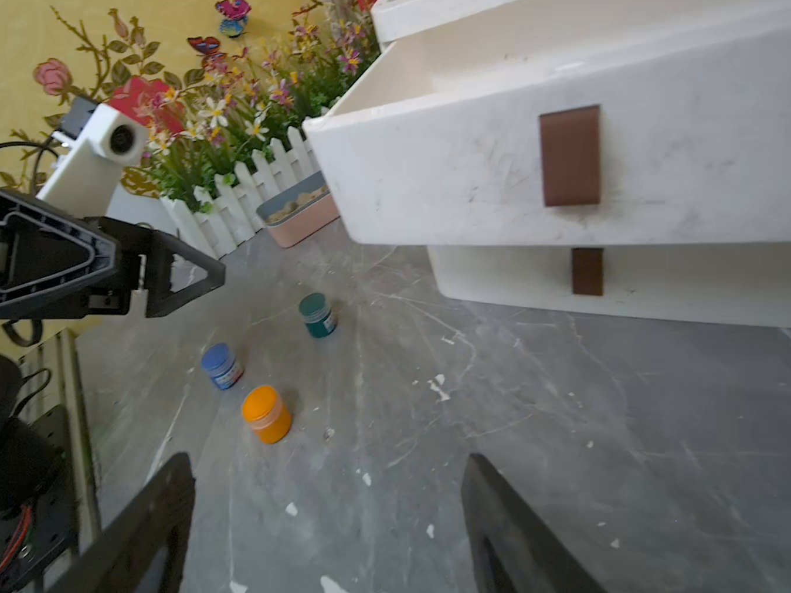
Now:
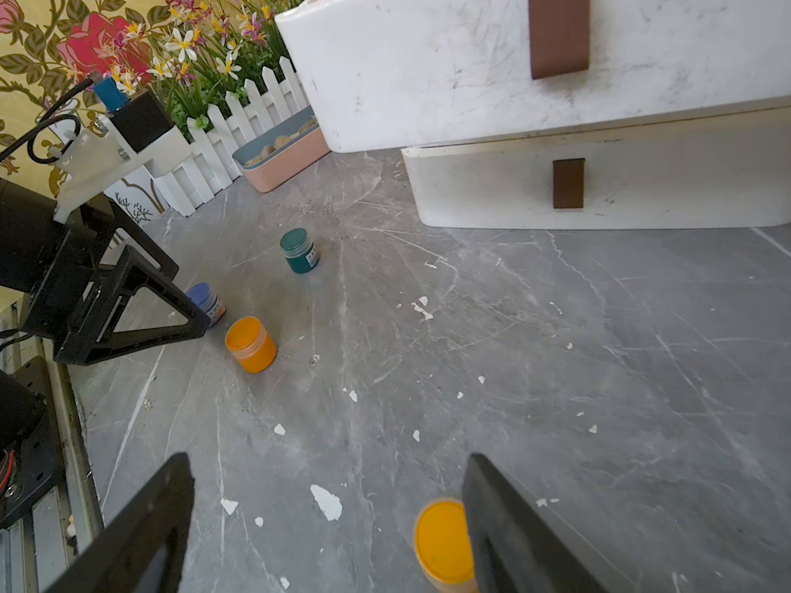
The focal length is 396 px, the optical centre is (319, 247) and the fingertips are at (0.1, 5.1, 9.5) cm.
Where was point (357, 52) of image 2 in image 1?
[378, 161]
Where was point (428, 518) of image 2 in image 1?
out of view
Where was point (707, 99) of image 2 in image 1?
[720, 236]
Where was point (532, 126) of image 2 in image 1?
[546, 241]
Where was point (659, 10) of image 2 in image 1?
[667, 157]
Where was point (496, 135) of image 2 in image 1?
[511, 244]
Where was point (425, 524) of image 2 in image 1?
out of view
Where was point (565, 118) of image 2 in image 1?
[579, 238]
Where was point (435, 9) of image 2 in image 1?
[452, 136]
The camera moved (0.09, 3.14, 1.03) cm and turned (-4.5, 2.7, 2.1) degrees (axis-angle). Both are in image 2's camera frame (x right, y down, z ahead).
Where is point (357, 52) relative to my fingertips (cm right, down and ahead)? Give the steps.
Match in image 1: (378, 161)
Lens distortion: small, but non-square pixels can throw off triangulation
Depth ≈ 19.8 cm
Right of the camera ≈ 1.9 cm
Down from the camera ≈ -9.1 cm
Offset = (right, down, depth) - fingertips = (1.9, -9.1, 19.8) - (0.1, 5.1, 9.5) = (1.8, -14.2, 10.3) cm
Between the fingers? no
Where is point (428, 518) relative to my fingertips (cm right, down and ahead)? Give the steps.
Match in image 1: out of view, so can't triangulate
Depth ≈ 19.0 cm
Right of the camera ≈ 5.2 cm
Down from the camera ≈ 12.1 cm
Offset = (right, down, depth) - fingertips = (5.2, 12.1, 19.0) - (0.1, 5.1, 9.5) = (5.1, 7.0, 9.5) cm
Between the fingers? no
